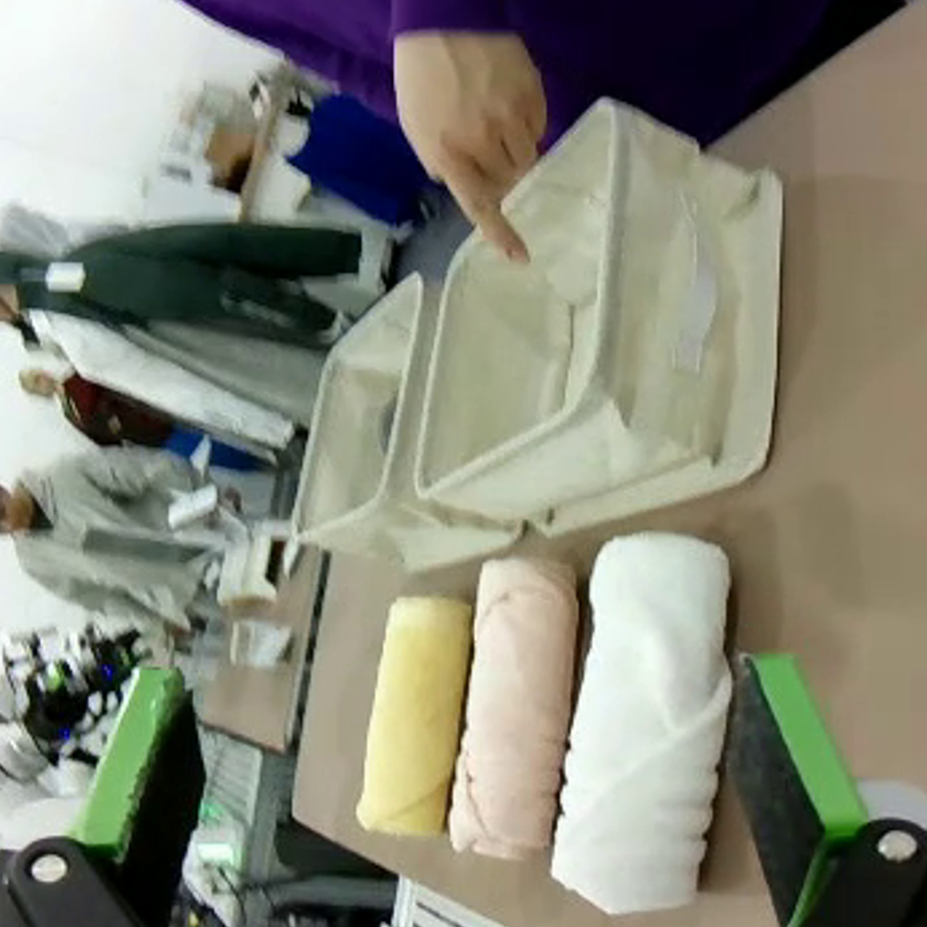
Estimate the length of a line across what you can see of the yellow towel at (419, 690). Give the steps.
True span ≈ 21.0 cm
Endpoints: (399, 834), (432, 598)
Span in the image = √((432 − 399)² + (834 − 598)²) = 238 px
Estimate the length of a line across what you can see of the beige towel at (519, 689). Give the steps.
True span ≈ 20.9 cm
Endpoints: (499, 854), (535, 562)
Span in the image = √((535 − 499)² + (854 − 562)²) = 294 px
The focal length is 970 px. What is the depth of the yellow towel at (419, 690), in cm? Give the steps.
Distance = focal length × true span / span in the image = 970 × 21.0 / 238 = 85.6 cm
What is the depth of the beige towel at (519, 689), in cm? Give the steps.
Distance = focal length × true span / span in the image = 970 × 20.9 / 294 = 69.0 cm
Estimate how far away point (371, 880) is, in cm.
202.7
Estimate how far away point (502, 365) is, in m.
0.805
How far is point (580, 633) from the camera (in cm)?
70.7
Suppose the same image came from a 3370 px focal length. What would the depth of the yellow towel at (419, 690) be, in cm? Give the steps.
Distance = focal length × true span / span in the image = 3370 × 21.0 / 238 = 297.4 cm
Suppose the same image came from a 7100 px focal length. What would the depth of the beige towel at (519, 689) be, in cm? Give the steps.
Distance = focal length × true span / span in the image = 7100 × 20.9 / 294 = 504.7 cm
